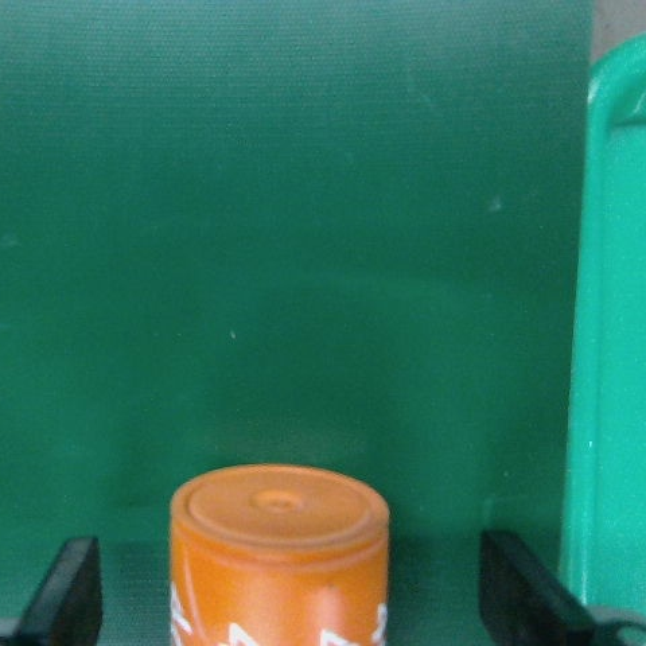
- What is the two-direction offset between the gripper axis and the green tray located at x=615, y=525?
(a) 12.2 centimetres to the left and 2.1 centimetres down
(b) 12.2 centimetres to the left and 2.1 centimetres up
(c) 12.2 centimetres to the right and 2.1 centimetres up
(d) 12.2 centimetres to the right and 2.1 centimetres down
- (d) 12.2 centimetres to the right and 2.1 centimetres down
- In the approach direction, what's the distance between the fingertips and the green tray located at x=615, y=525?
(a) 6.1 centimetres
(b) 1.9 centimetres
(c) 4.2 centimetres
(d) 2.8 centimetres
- (a) 6.1 centimetres
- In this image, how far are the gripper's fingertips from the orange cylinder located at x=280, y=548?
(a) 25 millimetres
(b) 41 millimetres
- (b) 41 millimetres
